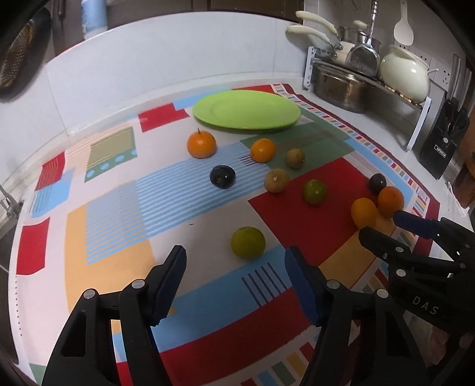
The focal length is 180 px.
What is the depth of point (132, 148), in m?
0.274
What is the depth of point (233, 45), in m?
0.333
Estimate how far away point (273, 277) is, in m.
0.144
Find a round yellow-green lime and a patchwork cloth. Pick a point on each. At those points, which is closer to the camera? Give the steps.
Round yellow-green lime: pixel (248, 242), depth ≈ 14.2 cm
Patchwork cloth: pixel (119, 214), depth ≈ 18.5 cm
Depths: 14.2 < 18.5
Answer: round yellow-green lime
